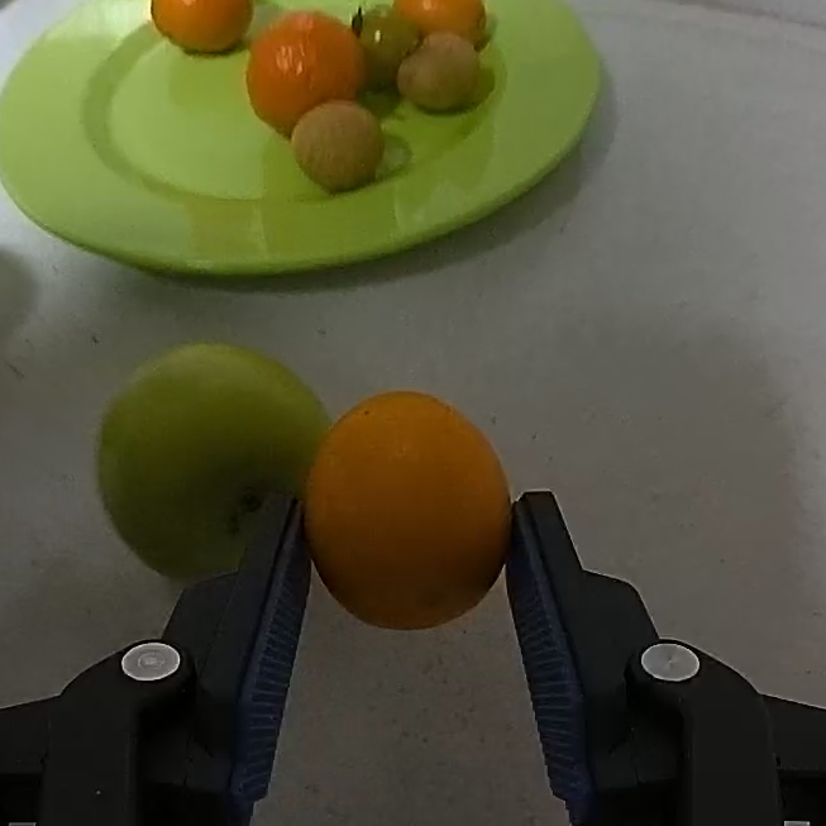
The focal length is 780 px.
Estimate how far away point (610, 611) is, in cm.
8.7
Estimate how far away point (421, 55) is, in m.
0.25
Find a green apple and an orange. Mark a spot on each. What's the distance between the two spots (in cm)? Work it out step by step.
Green apple: at (209, 430), depth: about 13.7 cm
Orange: at (406, 487), depth: about 10.7 cm
Difference across the image: about 3.6 cm
Depth difference = 13.7 - 10.7 = 3.0 cm
Total distance = sqrt(difference across the image^2 + depth difference^2) = sqrt(3.6^2 + 3.0^2) = 4.7 cm
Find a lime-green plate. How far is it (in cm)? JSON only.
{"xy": [125, 144], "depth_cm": 25.5}
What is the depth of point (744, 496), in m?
0.17
